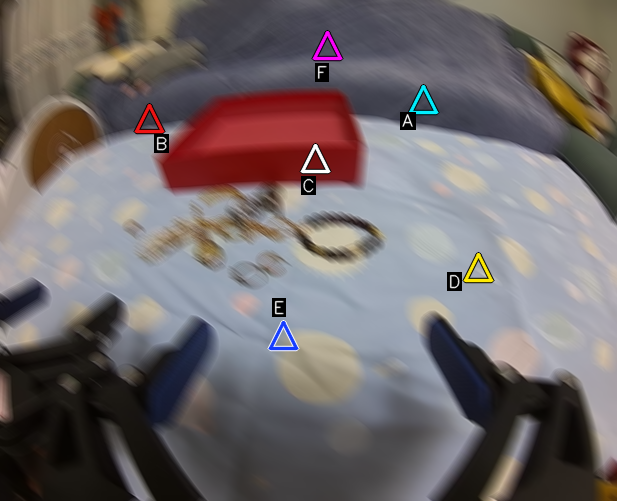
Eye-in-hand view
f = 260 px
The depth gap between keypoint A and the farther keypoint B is 140 millimeters.
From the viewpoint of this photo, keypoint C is 261 millimeters away.
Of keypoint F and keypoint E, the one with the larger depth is keypoint F.
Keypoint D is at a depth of 200 millimeters.
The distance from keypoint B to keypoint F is 875 millimeters.
